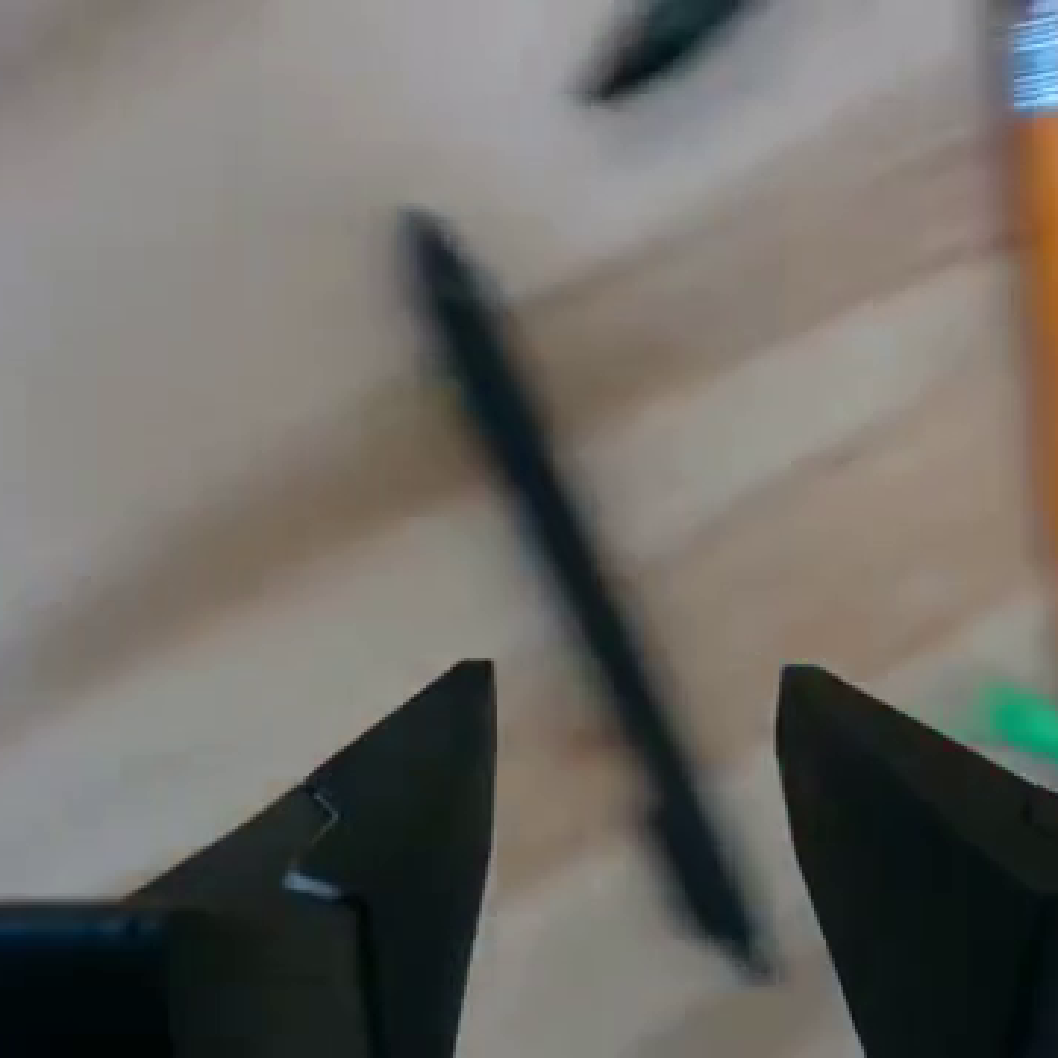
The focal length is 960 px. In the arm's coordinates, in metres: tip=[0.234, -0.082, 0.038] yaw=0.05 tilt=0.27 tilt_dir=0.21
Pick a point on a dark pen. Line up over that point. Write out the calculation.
Dark pen: at (559, 574)
Going straight down, the gripper lands at: (543, 582)
Error right in the image ≈ 0.002 m
Error up in the image ≈ 0.001 m
Image right, in the arm's axes = (cos(yaw), sin(yaw)) = (cos(0.05), sin(0.05)) = (0.999, 0.050)
Image up, in the arm's axes = (-sin(yaw), cos(yaw)) = (-0.050, 0.999)
Move = error right × image right + error up × image up = 0.002 × (0.999, 0.050) + 0.001 × (-0.050, 0.999) = (0.002, 0.001) m
Target = tip + move = (0.234, -0.082) + (0.002, 0.001) = (0.236, -0.081) m
Distance to move = √(0.002² + 0.001²) = 0.002 m
Lined up to begin with (within 0.02 m)? 0.002 < 0.02, so yes
